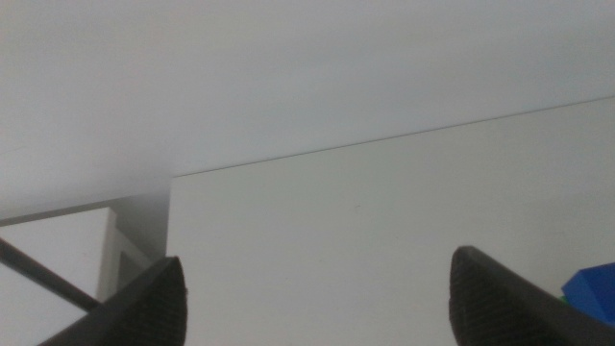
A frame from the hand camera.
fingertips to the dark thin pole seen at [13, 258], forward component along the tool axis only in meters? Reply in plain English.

Counting only the direction the gripper points, the dark thin pole seen at [13, 258] is ahead of the jaw tips by 0.276m.

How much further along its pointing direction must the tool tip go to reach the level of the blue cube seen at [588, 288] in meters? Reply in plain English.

In the pointing direction, the distance still to close between the jaws and the blue cube seen at [588, 288] is 0.241m.

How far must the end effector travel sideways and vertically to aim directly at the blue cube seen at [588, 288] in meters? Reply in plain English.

Depth aside, aligning with the blue cube seen at [588, 288] needs a move of 0.259m to the right and 0.174m down.

